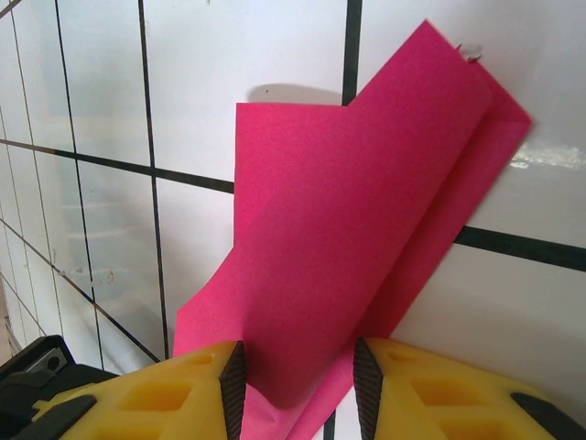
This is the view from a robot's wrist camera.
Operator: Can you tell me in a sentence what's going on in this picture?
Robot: A gripper with yellow fingers and dark ribbed tips is at a folded bright pink piece of paper or similar thin material, over a glossy white surface with a grid of dark lines.
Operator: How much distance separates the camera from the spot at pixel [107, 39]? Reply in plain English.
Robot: Estimated at 6.5 in.
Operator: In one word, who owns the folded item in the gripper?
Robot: Unknown
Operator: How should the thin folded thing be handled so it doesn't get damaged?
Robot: Gently, without creasing or tearing it.
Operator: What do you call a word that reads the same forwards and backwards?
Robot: It's called a palindrome.
